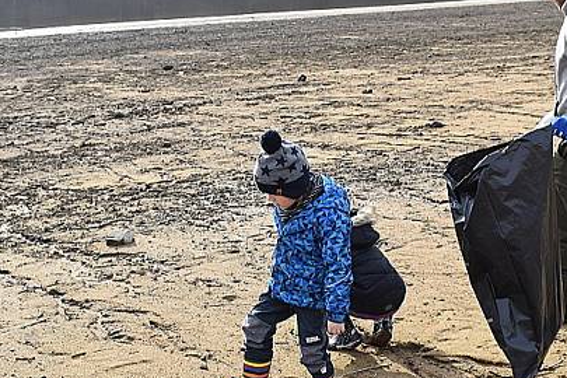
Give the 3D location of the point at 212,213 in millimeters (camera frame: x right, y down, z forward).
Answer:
(-471, 162, 7074)

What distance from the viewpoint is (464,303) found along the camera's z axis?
540cm

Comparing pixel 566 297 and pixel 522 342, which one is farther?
pixel 566 297

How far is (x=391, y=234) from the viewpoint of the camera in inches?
256

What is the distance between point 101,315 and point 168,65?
9.12 metres

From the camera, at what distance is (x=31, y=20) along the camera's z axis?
80.3 ft

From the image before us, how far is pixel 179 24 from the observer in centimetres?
2250

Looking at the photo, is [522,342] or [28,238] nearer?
[522,342]

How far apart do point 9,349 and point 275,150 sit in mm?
1802

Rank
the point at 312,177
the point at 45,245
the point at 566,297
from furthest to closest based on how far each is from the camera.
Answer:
the point at 45,245, the point at 566,297, the point at 312,177

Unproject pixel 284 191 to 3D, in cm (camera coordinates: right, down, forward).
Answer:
(1, 1, 403)

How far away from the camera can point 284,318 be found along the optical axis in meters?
4.33

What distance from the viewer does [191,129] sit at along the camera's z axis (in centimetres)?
977

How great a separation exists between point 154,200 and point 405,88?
16.3 feet

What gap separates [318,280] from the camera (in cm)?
420

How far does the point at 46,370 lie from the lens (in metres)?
4.74

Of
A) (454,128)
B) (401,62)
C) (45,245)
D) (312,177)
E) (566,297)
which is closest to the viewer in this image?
(312,177)

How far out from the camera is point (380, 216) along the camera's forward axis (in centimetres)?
688

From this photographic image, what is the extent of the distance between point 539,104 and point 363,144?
7.76 ft

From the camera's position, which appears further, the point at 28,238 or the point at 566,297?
the point at 28,238

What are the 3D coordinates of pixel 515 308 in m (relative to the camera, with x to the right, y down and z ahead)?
(0.93, 0.48, 4.26)

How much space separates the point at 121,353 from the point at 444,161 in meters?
4.06

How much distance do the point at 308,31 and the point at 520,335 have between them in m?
15.7
